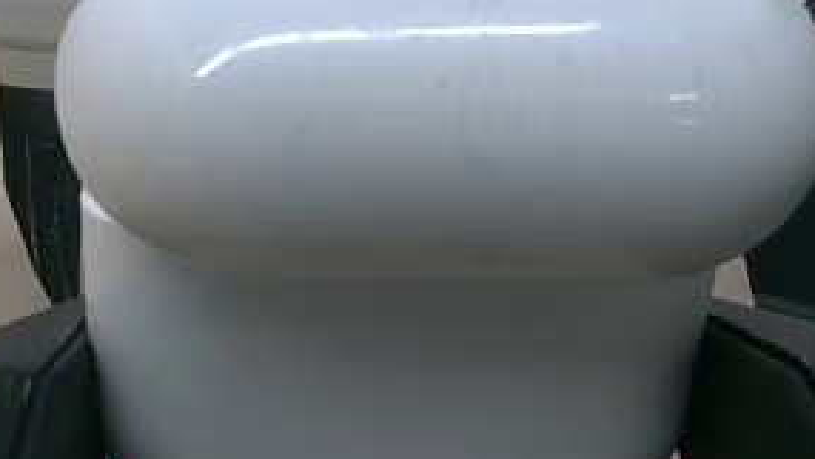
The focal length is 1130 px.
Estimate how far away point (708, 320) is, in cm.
9.0
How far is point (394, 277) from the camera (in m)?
0.076
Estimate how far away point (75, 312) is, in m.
0.095
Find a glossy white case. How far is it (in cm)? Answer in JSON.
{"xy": [434, 200], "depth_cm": 7.0}
